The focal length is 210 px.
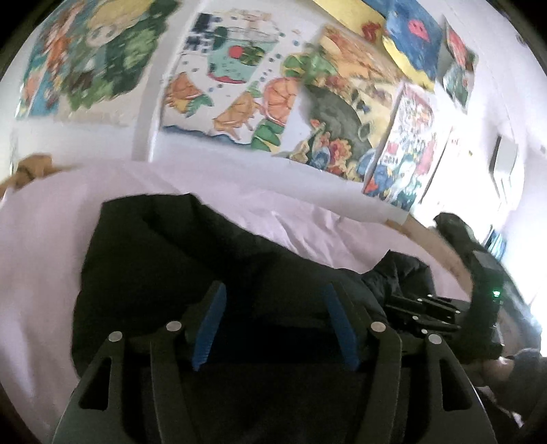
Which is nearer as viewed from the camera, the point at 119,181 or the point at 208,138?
the point at 119,181

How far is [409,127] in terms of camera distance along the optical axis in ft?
1.526

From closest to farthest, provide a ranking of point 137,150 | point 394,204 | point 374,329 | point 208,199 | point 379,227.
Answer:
point 374,329 → point 208,199 → point 137,150 → point 379,227 → point 394,204

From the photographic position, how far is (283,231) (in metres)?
0.355

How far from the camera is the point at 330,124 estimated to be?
1.385 feet

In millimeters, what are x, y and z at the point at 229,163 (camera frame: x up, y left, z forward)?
(142, 95, 421)

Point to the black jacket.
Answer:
(164, 260)

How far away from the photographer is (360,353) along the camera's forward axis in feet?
0.213

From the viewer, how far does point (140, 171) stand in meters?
0.271

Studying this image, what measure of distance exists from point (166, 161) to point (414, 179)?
2.380 ft

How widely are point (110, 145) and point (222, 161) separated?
262 millimetres

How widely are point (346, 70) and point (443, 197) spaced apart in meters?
0.683

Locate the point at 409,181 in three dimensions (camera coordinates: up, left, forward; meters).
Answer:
(0.160, -0.444, 0.573)

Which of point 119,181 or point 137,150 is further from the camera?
point 137,150

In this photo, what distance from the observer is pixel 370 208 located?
23.08 inches

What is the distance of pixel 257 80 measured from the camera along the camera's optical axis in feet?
1.097

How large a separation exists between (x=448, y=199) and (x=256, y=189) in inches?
33.73

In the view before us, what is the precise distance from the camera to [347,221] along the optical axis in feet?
1.566
